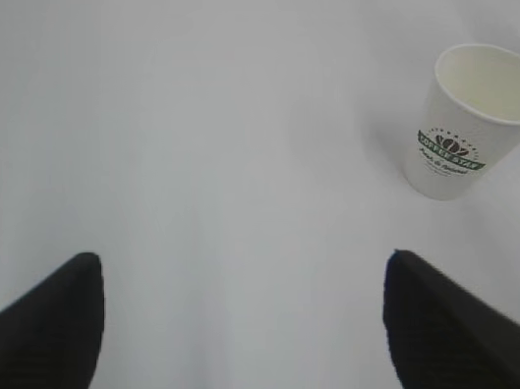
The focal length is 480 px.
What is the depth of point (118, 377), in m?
0.318
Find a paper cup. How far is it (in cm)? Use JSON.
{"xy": [472, 122], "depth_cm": 34.4}
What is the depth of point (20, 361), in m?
0.075
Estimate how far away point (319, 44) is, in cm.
55.2
